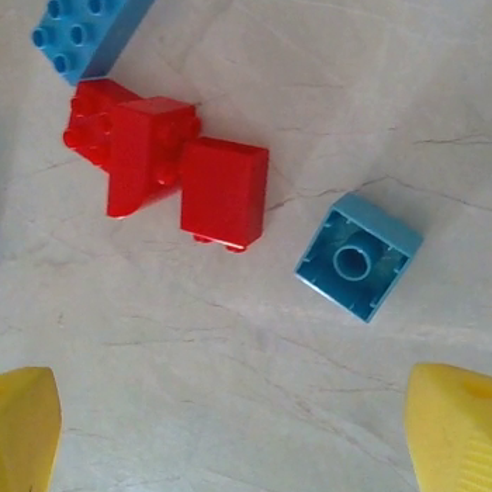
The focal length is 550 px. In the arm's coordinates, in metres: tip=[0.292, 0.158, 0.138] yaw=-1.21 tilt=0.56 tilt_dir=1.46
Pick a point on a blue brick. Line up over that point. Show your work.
Blue brick: at (357, 257)
Going straight down, the gripper lands at: (385, 228)
Gap right in the image ≈ -0.009 m
Gap up in the image ≈ -0.014 m
Image right, in the arm's axes = (cos(yaw), sin(yaw)) = (cos(-1.21), sin(-1.21)) = (0.353, -0.936)
Image up, in the arm's axes = (-sin(yaw), cos(yaw)) = (0.936, 0.353)
Move = gap right × image right + gap up × image up = -0.009 × (0.353, -0.936) + (-0.014) × (0.936, 0.353) = (-0.016, 0.003) m
Target = tip + move = (0.292, 0.158) + (-0.016, 0.003) = (0.276, 0.161) m
Length of the move = √((-0.016)² + 0.003²) = 0.016 m
Lined up already (within 0.02 m)? 0.016 < 0.02, so yes
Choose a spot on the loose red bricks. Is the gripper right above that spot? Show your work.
Loose red bricks: at (165, 163)
Going straight down, the gripper lands at: (385, 228)
Gap right in the image ≈ -0.086 m
Gap up in the image ≈ 0.016 m
Image right, in the arm's axes = (cos(yaw), sin(yaw)) = (cos(-1.21), sin(-1.21)) = (0.353, -0.936)
Image up, in the arm's axes = (-sin(yaw), cos(yaw)) = (0.936, 0.353)
Move = gap right × image right + gap up × image up = -0.086 × (0.353, -0.936) + 0.016 × (0.936, 0.353) = (-0.015, 0.086) m
Target = tip + move = (0.292, 0.158) + (-0.015, 0.086) = (0.277, 0.244) m
Length of the move = √((-0.015)² + 0.086²) = 0.087 m
Lined up (within 0.02 m)? 0.087 ≥ 0.02, so no
